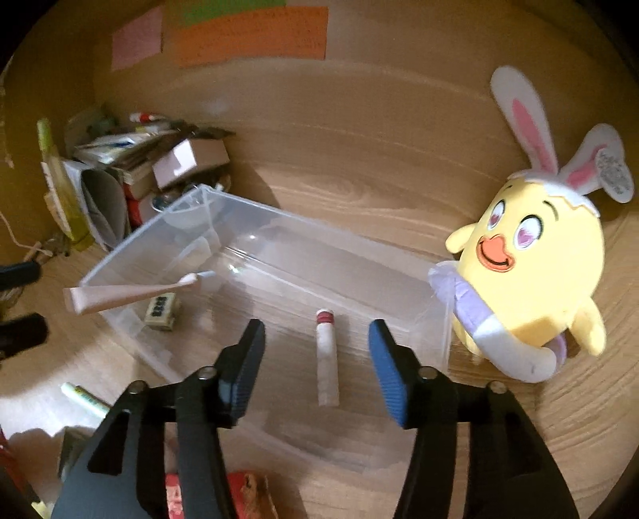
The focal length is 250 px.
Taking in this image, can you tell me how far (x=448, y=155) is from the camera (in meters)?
0.215

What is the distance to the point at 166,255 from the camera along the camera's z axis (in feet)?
0.709

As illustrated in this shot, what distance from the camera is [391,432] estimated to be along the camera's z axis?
0.154 meters

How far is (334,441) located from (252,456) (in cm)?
6.2

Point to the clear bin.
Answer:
(280, 236)

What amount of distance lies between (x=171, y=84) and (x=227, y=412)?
15.19 inches

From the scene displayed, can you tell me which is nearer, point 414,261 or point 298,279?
point 414,261

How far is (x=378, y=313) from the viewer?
0.767ft

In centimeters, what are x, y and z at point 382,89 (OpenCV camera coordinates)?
(6.7, -17.5, 19.3)

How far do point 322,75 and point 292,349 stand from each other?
269 millimetres

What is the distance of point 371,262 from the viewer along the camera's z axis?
20.8 centimetres

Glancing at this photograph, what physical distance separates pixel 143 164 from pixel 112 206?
0.225 feet

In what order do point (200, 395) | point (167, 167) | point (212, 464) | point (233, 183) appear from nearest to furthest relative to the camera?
1. point (212, 464)
2. point (200, 395)
3. point (167, 167)
4. point (233, 183)

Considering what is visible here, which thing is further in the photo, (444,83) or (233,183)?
(233,183)

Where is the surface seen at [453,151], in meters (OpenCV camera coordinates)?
(0.146, -0.120, 0.210)

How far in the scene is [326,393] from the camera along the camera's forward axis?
0.165 meters

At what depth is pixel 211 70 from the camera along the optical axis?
21.4 centimetres

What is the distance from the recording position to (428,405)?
6.1 cm
